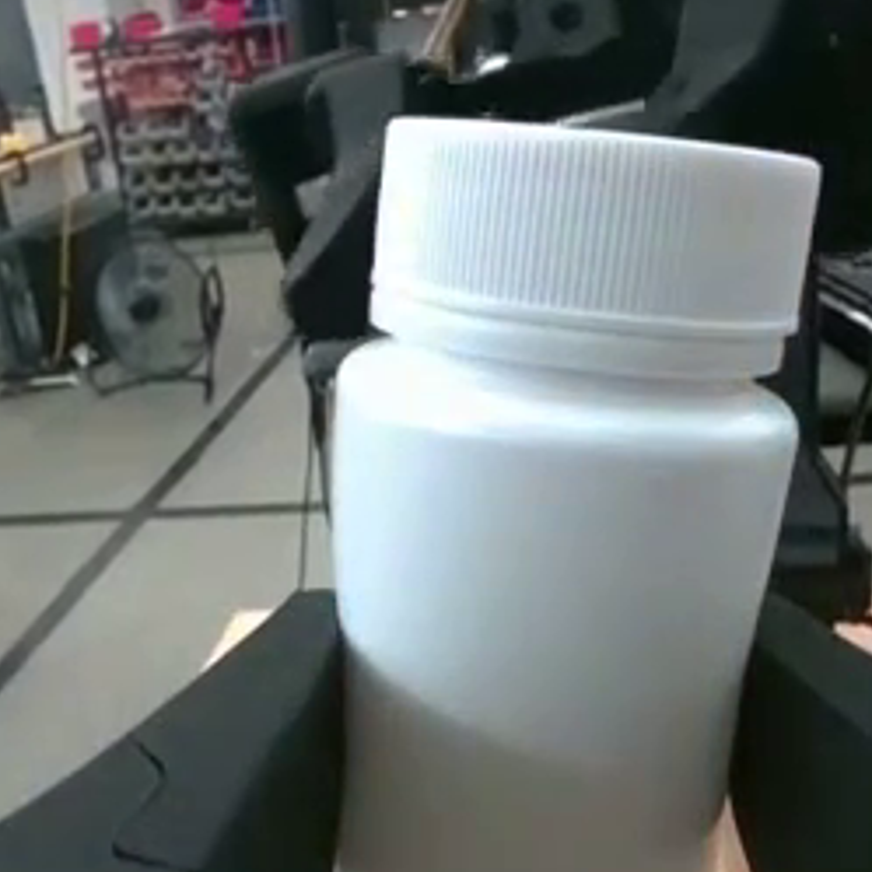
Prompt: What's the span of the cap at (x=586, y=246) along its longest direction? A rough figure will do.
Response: ~32 mm

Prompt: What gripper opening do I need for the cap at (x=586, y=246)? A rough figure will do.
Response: ~16 mm

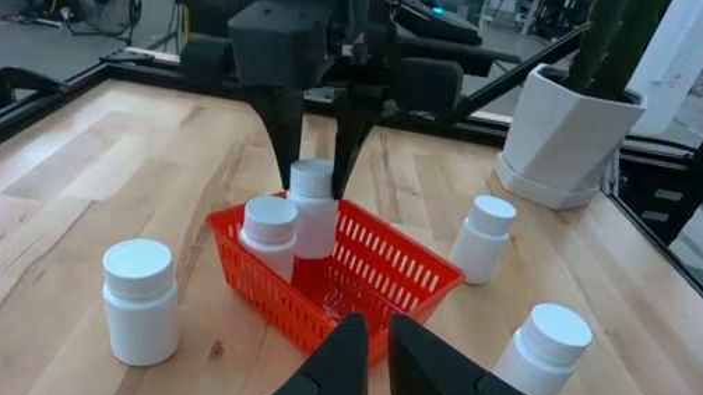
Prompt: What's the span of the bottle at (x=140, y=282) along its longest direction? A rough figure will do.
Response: ~76 mm

